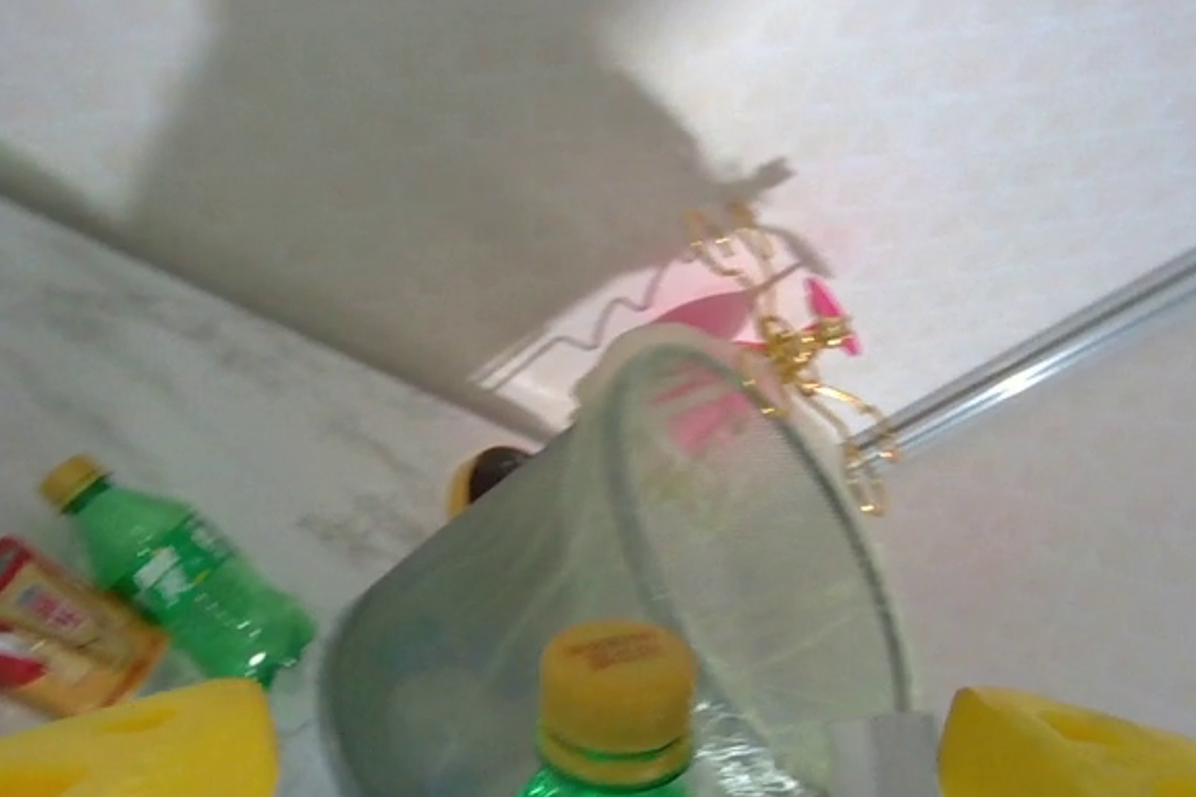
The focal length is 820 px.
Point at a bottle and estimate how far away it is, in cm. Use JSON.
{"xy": [156, 553], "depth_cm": 42.0}
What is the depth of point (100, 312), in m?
0.523
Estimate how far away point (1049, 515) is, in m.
0.813
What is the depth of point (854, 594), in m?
0.533
